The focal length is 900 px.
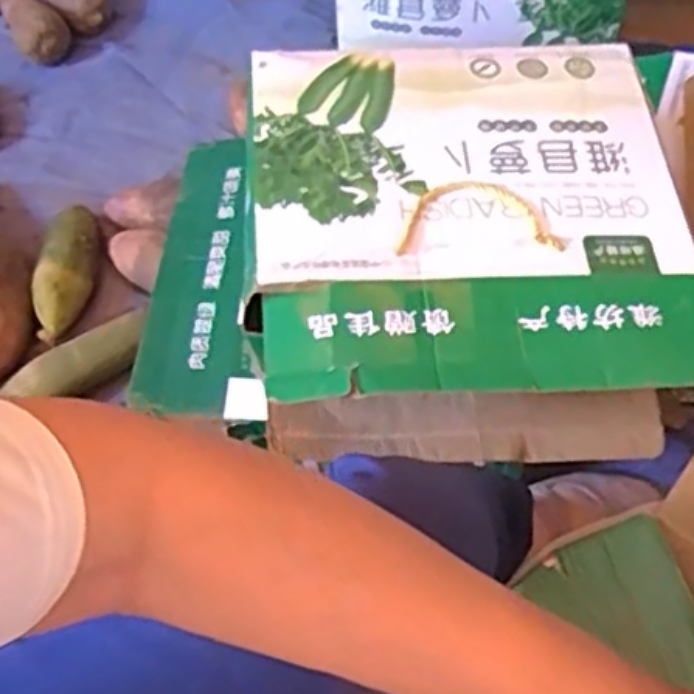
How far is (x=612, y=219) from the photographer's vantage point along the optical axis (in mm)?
724

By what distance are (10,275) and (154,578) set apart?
2.632 feet

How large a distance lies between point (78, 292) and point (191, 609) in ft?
2.524

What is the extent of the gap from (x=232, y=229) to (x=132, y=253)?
0.567 ft

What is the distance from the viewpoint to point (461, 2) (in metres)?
1.051

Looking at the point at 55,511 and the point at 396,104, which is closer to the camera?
the point at 55,511

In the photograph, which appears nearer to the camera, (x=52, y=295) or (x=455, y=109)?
(x=455, y=109)

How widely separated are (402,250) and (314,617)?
42.3 centimetres

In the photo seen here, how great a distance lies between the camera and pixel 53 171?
1146 millimetres

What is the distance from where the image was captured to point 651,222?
725mm

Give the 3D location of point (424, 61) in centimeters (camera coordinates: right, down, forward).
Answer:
(6.9, -25.4, 79.7)

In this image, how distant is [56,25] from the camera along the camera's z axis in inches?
49.29

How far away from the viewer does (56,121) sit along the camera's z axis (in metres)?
1.194

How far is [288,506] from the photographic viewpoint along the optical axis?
0.317m

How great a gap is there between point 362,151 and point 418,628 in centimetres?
49.6

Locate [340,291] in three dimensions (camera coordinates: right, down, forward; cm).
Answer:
(-0.5, -4.2, 68.0)

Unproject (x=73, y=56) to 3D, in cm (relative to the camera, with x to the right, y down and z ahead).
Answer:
(-39.1, -41.5, 127.7)

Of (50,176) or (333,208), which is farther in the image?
(50,176)

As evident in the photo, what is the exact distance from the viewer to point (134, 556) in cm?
29.8

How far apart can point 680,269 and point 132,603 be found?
538 mm

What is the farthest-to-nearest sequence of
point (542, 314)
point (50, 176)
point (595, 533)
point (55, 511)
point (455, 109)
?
1. point (50, 176)
2. point (455, 109)
3. point (542, 314)
4. point (595, 533)
5. point (55, 511)

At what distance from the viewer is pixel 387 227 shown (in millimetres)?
705

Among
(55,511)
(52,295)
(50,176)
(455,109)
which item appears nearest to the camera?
(55,511)
